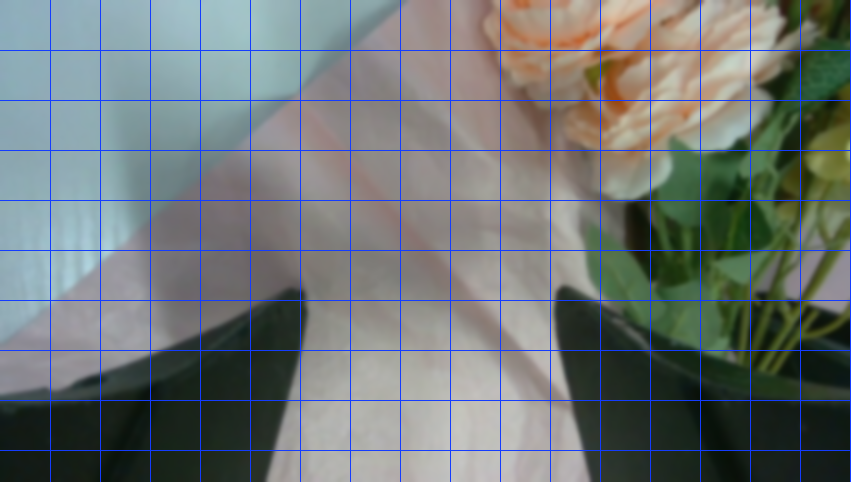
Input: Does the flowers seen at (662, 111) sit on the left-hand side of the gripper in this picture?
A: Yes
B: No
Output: B
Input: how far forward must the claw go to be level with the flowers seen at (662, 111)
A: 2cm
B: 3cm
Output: B
